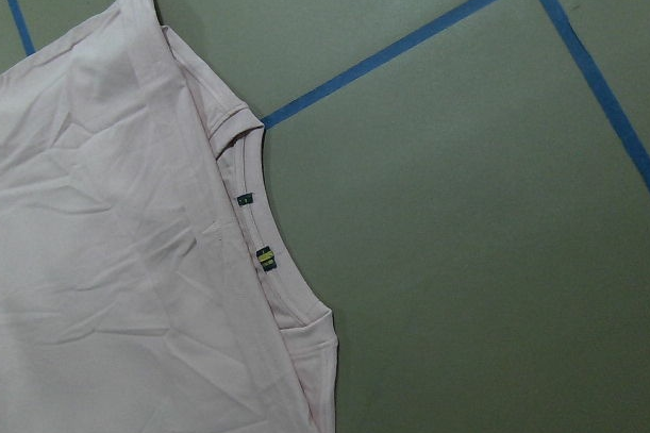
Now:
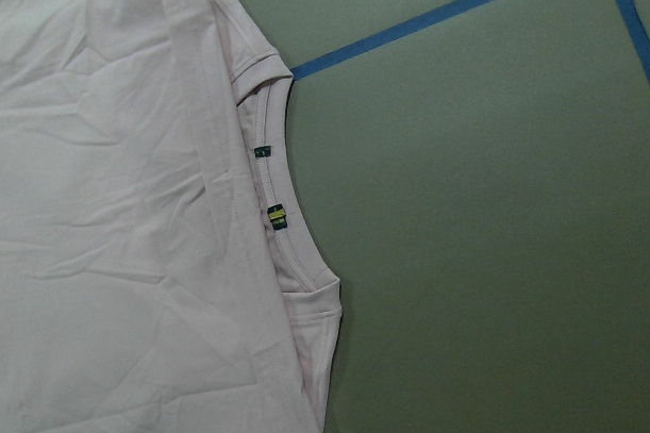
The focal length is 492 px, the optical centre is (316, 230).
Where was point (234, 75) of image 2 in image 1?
[210, 131]
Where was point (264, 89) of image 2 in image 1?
[239, 141]
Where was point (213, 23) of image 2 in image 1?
[185, 87]
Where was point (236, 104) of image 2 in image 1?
[215, 158]
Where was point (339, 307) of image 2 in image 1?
[335, 337]
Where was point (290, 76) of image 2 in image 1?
[262, 126]
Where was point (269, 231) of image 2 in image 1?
[260, 273]
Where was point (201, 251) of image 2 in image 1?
[200, 300]
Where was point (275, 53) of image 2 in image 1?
[244, 107]
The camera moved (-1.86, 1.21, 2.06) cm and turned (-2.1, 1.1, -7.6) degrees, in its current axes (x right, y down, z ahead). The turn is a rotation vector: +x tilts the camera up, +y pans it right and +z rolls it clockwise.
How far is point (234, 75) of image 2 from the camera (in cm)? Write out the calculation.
In image 1: (210, 131)
Lens distortion: small
With the camera's turn undone = (210, 131) rotated by (2.1, -1.1, 7.6) degrees = (215, 98)
Disparity in y = 98 - 75 = 23 px
Pixels from centre = 98 - 230 = -132 px
Depth = (focal length * move down - pixels from centre * move ahead) / disparity = (492 * 1.21 - (-132) * 2.06) / 23 = (595.32 - (-271.92)) / 23 = 867.24 / 23 = 37.7 cm
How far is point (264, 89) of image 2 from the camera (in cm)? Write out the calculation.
In image 1: (239, 141)
Lens distortion: small
With the camera's turn undone = (239, 141) rotated by (2.1, -1.1, 7.6) degrees = (242, 112)
Disparity in y = 112 - 89 = 23 px
Pixels from centre = 112 - 230 = -118 px
Depth = (focal length * move down - pixels from centre * move ahead) / disparity = (492 * 1.21 - (-118) * 2.06) / 23 = (595.32 - (-243.08)) / 23 = 838.4 / 23 = 36.5 cm
